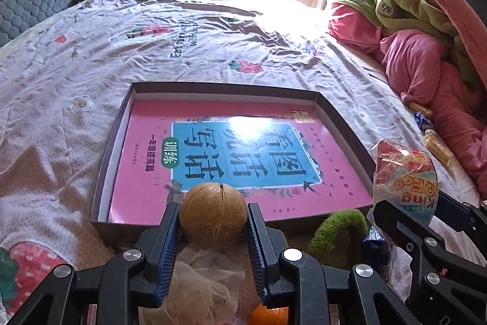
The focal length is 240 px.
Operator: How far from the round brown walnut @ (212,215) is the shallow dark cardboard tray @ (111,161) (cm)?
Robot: Just about 17.0 cm.
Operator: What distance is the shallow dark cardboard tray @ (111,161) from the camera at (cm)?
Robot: It's roughly 22.8 cm from the lens.
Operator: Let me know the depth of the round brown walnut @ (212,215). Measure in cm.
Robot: Roughly 9.5 cm from the viewpoint.
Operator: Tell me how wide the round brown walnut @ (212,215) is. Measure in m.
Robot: Probably around 0.029 m.
